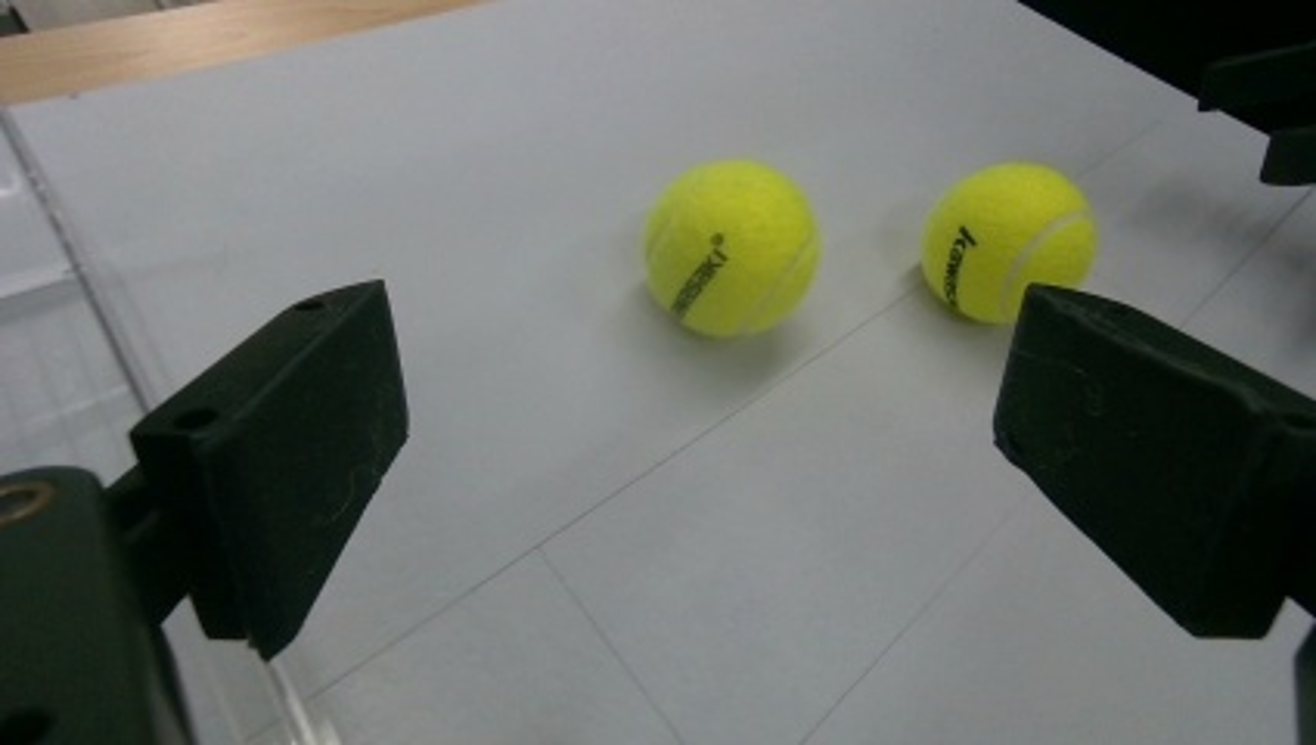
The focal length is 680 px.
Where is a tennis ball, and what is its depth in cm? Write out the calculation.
Position in the image: (734, 252)
Edge pixels: (732, 162), (732, 333)
Size in the image = 333 - 162 = 171 px
Physical size ≈ 6.0 cm
Depth = focal length × physical size / size in the image = 680 × 6.0 / 171 = 23.9 cm
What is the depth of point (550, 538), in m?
0.211
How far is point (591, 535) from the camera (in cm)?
21.4
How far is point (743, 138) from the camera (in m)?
0.358
